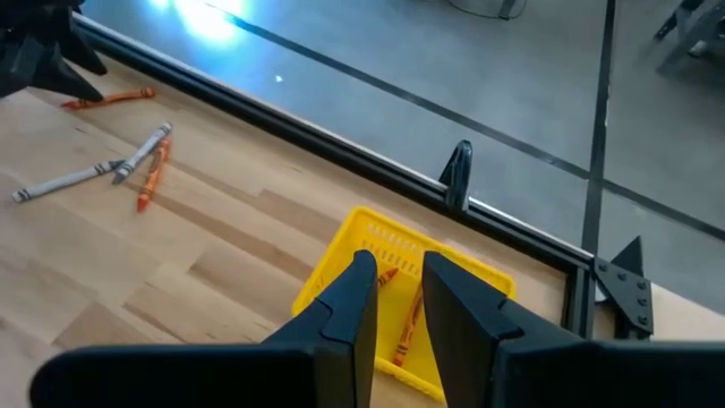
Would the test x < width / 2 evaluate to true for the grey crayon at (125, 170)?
yes
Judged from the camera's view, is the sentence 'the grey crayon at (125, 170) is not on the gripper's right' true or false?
true
